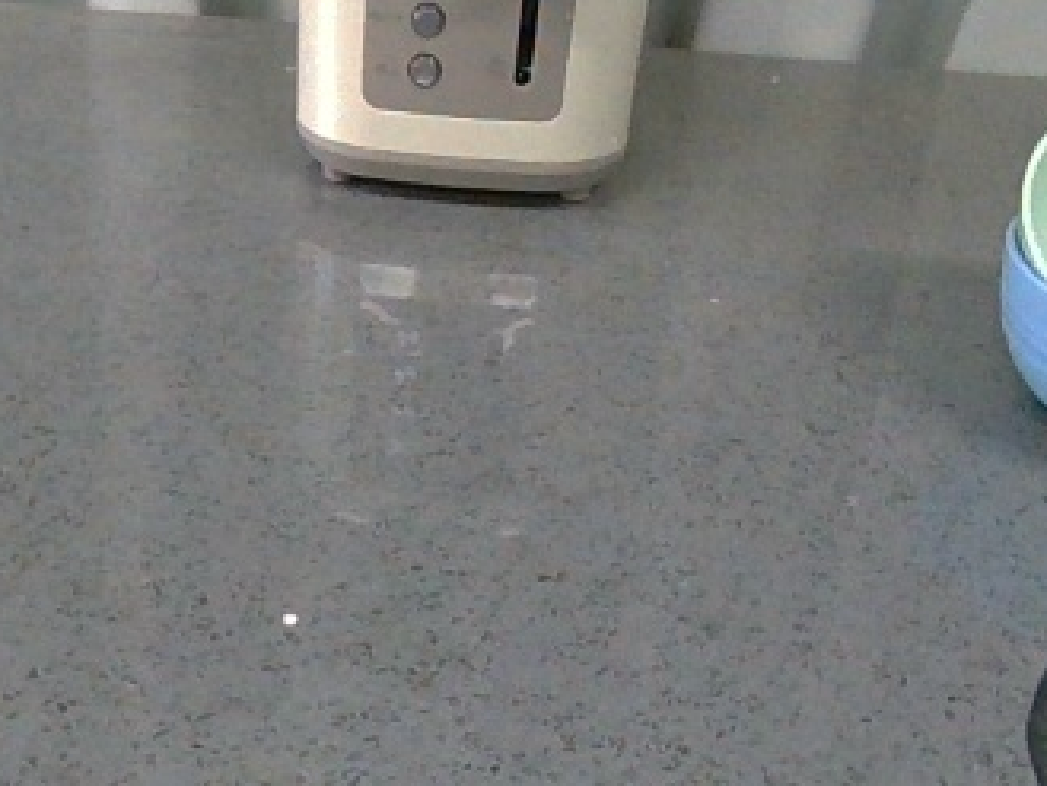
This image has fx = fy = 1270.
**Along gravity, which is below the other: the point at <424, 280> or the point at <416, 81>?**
the point at <424, 280>

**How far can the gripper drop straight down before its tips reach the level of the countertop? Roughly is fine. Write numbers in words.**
fifteen centimetres

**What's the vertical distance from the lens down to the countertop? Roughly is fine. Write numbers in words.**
twenty-two centimetres

